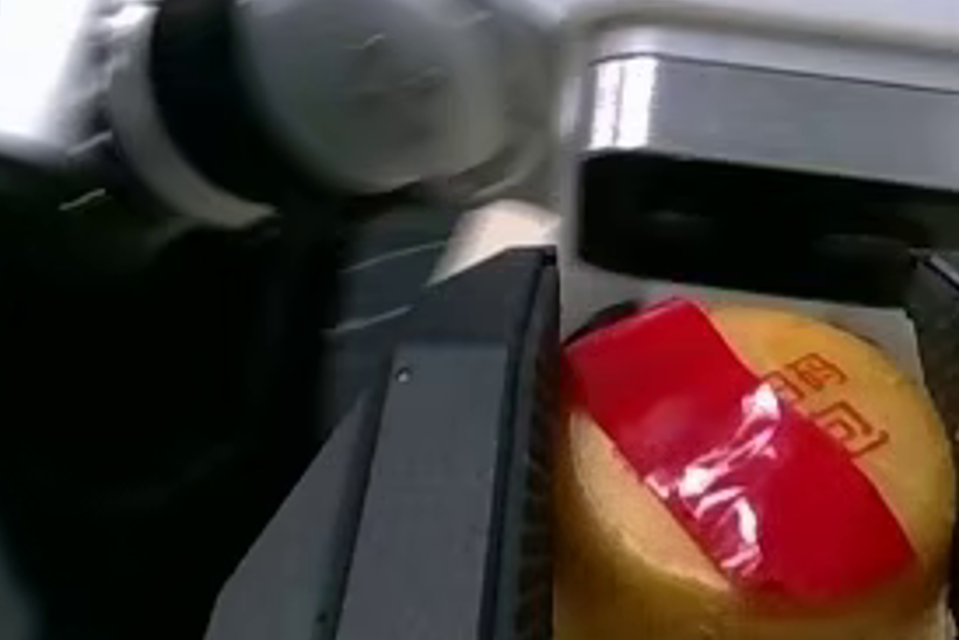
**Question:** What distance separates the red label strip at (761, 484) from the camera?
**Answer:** ~8.7cm

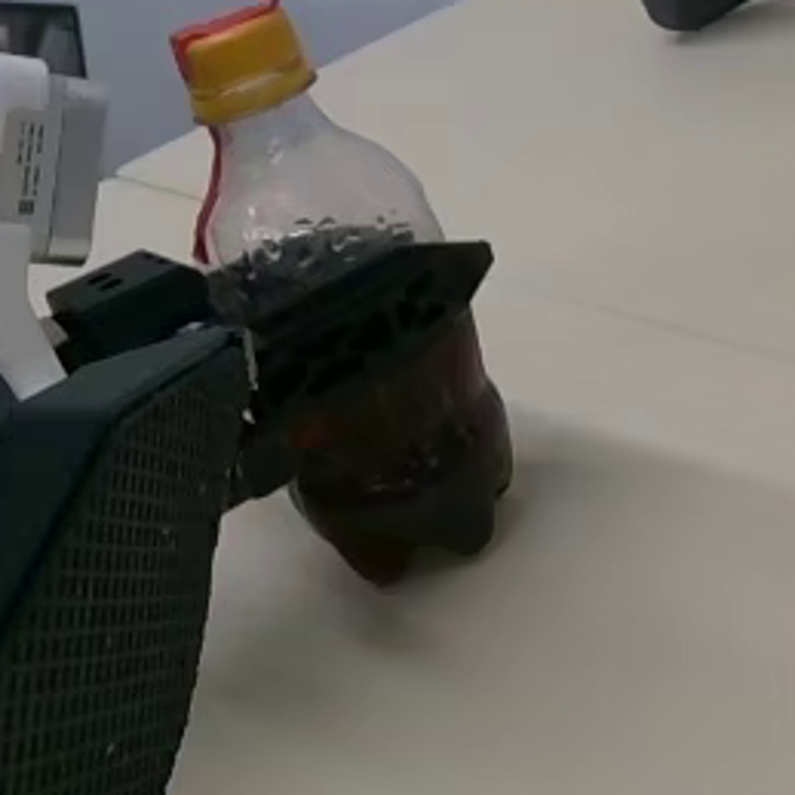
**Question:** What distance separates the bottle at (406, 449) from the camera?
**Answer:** ~31.2cm

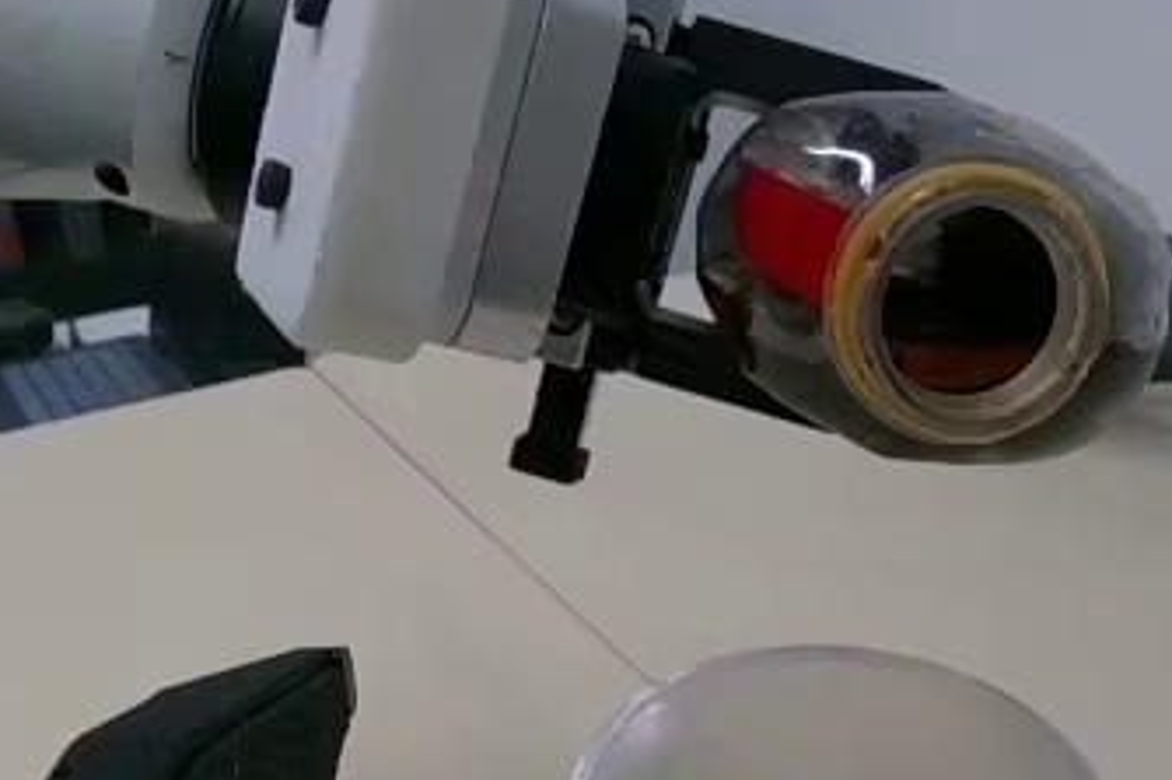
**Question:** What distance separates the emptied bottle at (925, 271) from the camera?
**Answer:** ~14.8cm

